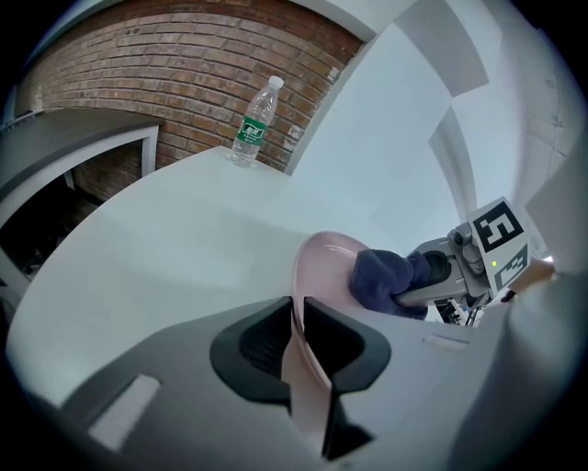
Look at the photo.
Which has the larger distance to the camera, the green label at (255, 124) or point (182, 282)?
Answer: The green label at (255, 124).
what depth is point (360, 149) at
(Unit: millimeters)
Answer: ~417 millimeters.
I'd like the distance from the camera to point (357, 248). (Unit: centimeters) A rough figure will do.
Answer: ~21 centimeters.
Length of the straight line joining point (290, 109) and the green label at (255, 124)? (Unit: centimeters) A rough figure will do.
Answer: ~34 centimeters.
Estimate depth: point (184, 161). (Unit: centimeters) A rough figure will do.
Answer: ~21 centimeters.
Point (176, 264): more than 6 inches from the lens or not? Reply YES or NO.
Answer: NO.
